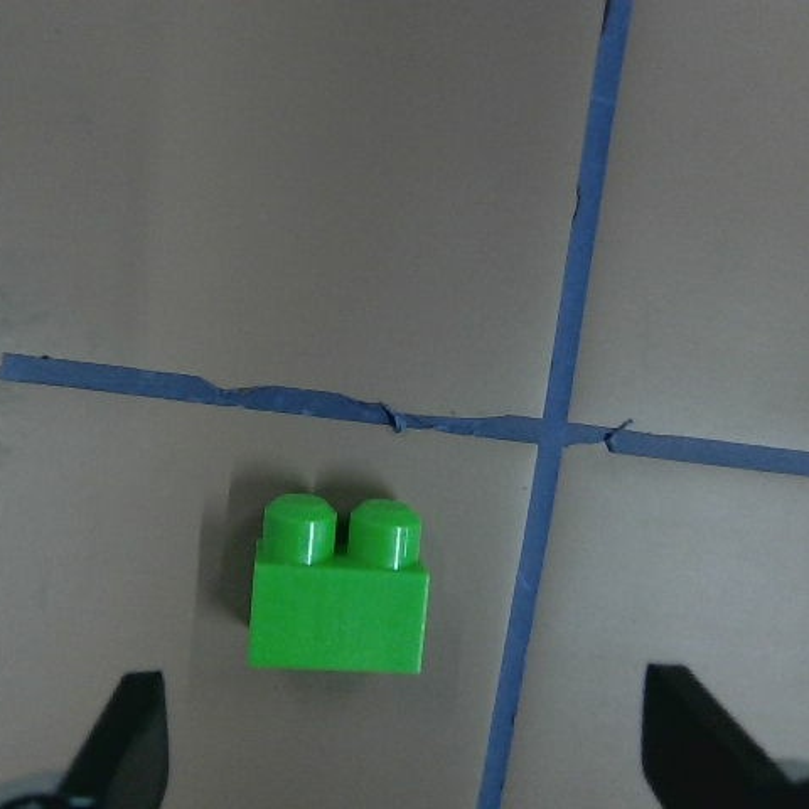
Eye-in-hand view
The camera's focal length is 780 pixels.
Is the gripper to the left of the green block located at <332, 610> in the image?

No

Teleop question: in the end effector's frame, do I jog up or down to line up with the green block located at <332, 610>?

Down

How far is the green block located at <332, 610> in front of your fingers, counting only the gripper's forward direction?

About 4.6 inches

